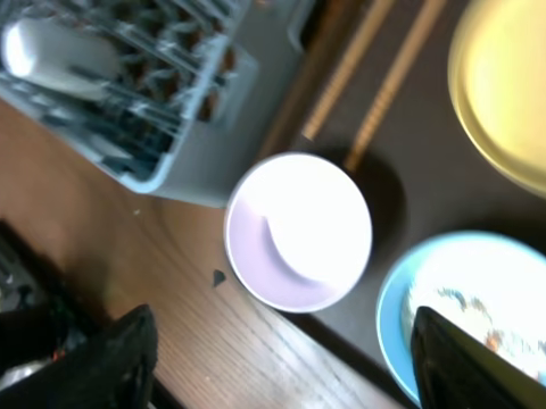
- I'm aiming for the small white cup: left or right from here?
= left
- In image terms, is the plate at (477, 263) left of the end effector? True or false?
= false
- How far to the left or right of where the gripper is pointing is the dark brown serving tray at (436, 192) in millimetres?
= 120 to the right
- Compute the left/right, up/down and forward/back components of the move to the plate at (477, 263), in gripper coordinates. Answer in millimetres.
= 135 to the right; 71 down; 142 forward
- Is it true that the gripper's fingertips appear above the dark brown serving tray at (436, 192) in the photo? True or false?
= false
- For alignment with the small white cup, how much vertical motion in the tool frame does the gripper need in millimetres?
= 62 up
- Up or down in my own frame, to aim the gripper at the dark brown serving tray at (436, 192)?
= down
